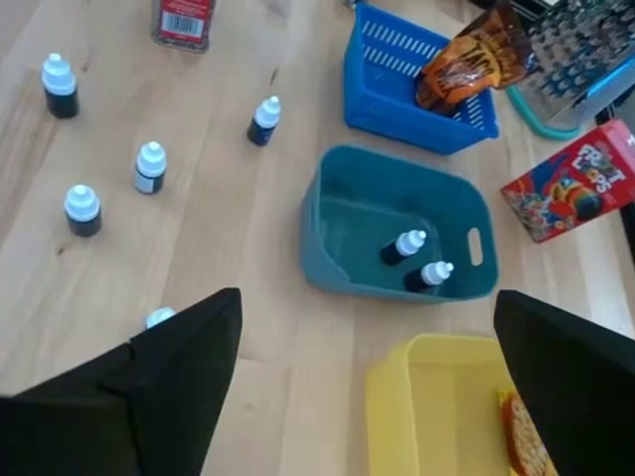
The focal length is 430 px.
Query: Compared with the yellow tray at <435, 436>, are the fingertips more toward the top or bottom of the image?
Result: The fingertips are nearer the top of the image than the yellow tray at <435, 436>.
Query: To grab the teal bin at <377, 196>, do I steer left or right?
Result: To line up with the teal bin at <377, 196>, the gripper must shift right.
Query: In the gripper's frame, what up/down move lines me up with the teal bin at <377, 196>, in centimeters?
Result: The up/down offset of the teal bin at <377, 196> from the tool axis, in the end effector's frame, is 4.4 cm down.
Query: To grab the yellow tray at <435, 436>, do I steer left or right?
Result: To line up with the yellow tray at <435, 436>, the gripper must shift right.
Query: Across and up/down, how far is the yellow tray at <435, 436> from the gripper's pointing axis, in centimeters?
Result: The sideways and vertical offset from the gripper's axis to the yellow tray at <435, 436> is 6.8 cm right and 20.1 cm down.
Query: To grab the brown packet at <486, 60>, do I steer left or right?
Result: To line up with the brown packet at <486, 60>, the gripper must shift right.
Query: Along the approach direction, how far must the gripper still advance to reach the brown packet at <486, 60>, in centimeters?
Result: The approach-axis offset between the TCP and the brown packet at <486, 60> is 34.5 cm.
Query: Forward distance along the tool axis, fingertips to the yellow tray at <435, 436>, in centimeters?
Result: In the pointing direction, the distance still to close between the jaws and the yellow tray at <435, 436> is 15.4 cm.
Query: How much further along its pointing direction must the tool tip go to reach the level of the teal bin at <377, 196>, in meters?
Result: In the gripper's forward direction, the gap from the tips to the teal bin at <377, 196> measures 0.265 m.
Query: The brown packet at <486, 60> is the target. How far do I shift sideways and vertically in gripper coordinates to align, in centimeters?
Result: The sideways and vertical offset from the gripper's axis to the brown packet at <486, 60> is 13.5 cm right and 6.9 cm up.
